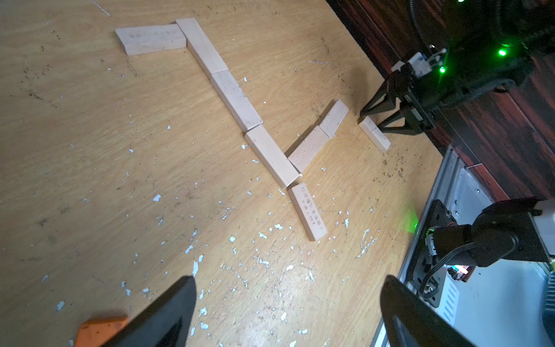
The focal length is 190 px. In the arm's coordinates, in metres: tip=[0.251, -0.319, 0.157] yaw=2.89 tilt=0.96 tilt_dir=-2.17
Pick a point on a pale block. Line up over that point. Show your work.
Pale block: pixel (268, 152)
Spot straight below the gripper: (227, 275)
Offset right in the image ~ 0.038 m
Offset up in the image ~ 0.145 m
Image right, in the arm's axes = (cos(yaw), sin(yaw)) = (cos(2.89), sin(2.89)) = (-0.969, 0.249)
Image up, in the arm's axes = (-sin(yaw), cos(yaw)) = (-0.249, -0.969)
Move = offset right * image right + offset up * image up = 0.038 * (-0.969, 0.249) + 0.145 * (-0.249, -0.969) = (-0.073, -0.131) m
Goal = tip + move = (0.251, -0.319) + (-0.073, -0.131) = (0.178, -0.450) m
Length of the move = sqrt((-0.073)**2 + (-0.131)**2) = 0.150 m
Lined up to begin with (within 0.02 m)? 0.150 >= 0.02, so no
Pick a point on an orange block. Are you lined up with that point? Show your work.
Orange block: pixel (97, 330)
Spot straight below the gripper: (227, 275)
Offset right in the image ~ -0.099 m
Offset up in the image ~ -0.035 m
Image right, in the arm's axes = (cos(yaw), sin(yaw)) = (cos(2.89), sin(2.89)) = (-0.969, 0.249)
Image up, in the arm's axes = (-sin(yaw), cos(yaw)) = (-0.249, -0.969)
Move = offset right * image right + offset up * image up = -0.099 * (-0.969, 0.249) + (-0.035) * (-0.249, -0.969) = (0.105, 0.009) m
Goal = tip + move = (0.251, -0.319) + (0.105, 0.009) = (0.356, -0.310) m
Length of the move = sqrt(0.105**2 + 0.009**2) = 0.105 m
Lined up (within 0.02 m)? 0.105 >= 0.02, so no
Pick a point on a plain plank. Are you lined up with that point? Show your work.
Plain plank: pixel (141, 40)
Spot straight below the gripper: (227, 275)
Offset right in the image ~ -0.138 m
Offset up in the image ~ 0.251 m
Image right, in the arm's axes = (cos(yaw), sin(yaw)) = (cos(2.89), sin(2.89)) = (-0.969, 0.249)
Image up, in the arm's axes = (-sin(yaw), cos(yaw)) = (-0.249, -0.969)
Move = offset right * image right + offset up * image up = -0.138 * (-0.969, 0.249) + 0.251 * (-0.249, -0.969) = (0.071, -0.278) m
Goal = tip + move = (0.251, -0.319) + (0.071, -0.278) = (0.322, -0.597) m
Length of the move = sqrt(0.071**2 + (-0.278)**2) = 0.287 m
Lined up (within 0.02 m)? 0.287 >= 0.02, so no
